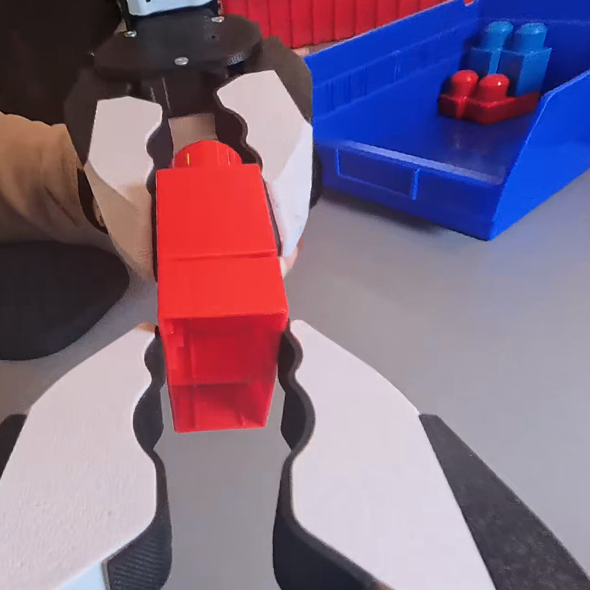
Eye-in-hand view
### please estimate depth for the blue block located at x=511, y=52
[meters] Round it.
About 0.56 meters from the camera.

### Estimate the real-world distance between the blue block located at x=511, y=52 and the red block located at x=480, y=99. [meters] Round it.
About 0.05 meters apart.

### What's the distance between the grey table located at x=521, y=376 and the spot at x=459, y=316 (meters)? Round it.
I'd say 0.06 meters.

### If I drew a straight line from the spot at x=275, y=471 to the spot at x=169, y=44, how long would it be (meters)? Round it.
Around 0.20 meters, point to point.

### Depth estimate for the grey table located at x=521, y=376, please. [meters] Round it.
Maybe 0.28 meters.

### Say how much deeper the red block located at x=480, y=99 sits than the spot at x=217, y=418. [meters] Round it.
Close to 0.42 meters.

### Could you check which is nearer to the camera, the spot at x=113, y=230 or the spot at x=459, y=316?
The spot at x=113, y=230 is closer.

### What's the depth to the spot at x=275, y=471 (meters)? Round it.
Roughly 0.23 meters.

